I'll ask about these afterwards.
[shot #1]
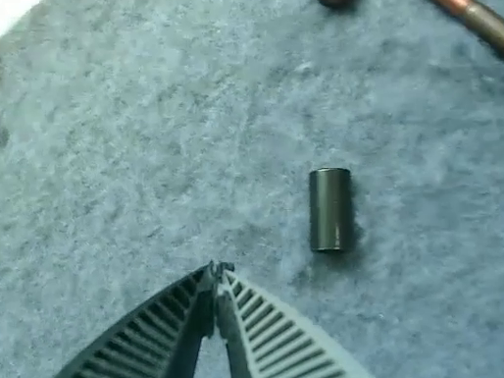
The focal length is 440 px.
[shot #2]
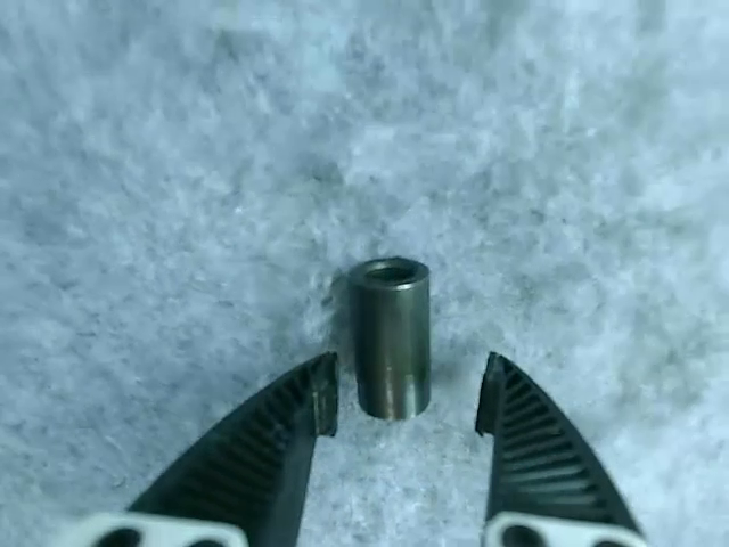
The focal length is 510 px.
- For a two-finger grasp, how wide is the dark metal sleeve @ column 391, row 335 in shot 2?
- Approximately 1.8 centimetres.
